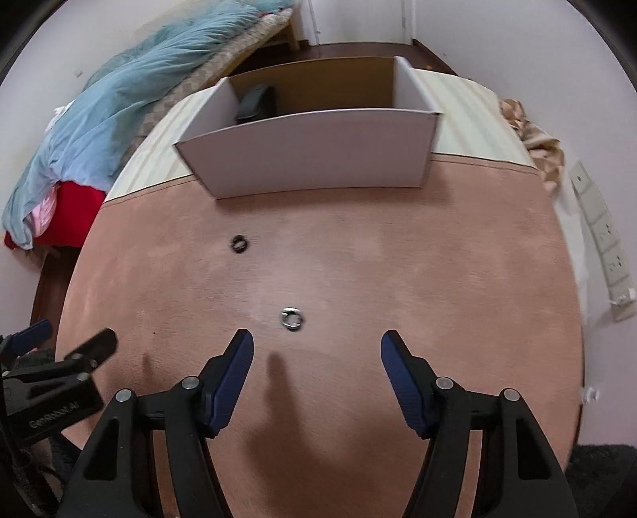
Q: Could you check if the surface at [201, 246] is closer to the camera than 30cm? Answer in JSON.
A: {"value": true}
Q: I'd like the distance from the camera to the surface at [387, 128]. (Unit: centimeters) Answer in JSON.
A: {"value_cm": 12.7}
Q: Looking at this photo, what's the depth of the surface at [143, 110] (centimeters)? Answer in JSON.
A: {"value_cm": 33.2}
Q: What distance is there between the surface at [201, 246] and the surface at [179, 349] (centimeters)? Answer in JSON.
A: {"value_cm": 8.3}
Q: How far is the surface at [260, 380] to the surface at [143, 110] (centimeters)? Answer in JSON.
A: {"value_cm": 55.5}
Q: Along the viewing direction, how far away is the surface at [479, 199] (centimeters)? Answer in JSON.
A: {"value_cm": 16.2}
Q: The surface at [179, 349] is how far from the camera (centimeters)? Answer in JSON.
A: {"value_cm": 15.0}
